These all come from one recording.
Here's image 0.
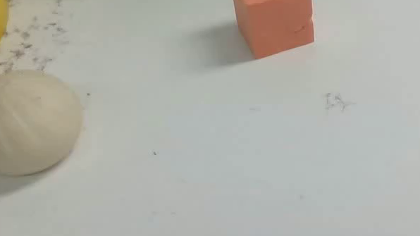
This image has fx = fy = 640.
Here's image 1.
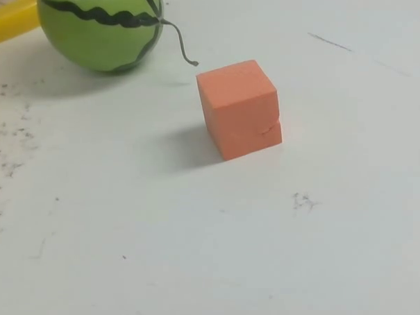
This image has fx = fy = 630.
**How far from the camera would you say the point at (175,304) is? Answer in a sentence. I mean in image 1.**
It's about 0.275 metres away.

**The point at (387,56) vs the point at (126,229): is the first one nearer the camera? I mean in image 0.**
nope

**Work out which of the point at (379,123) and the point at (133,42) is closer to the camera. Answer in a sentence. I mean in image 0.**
It's the point at (379,123).

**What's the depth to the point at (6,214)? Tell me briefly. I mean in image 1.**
Roughly 0.338 metres.

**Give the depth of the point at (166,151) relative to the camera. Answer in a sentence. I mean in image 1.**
I'd say 0.358 metres.

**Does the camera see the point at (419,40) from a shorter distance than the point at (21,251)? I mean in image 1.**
nope

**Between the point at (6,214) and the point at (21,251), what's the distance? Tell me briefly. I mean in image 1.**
Around 0.031 metres, point to point.

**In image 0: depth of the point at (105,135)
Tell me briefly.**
About 0.320 metres.

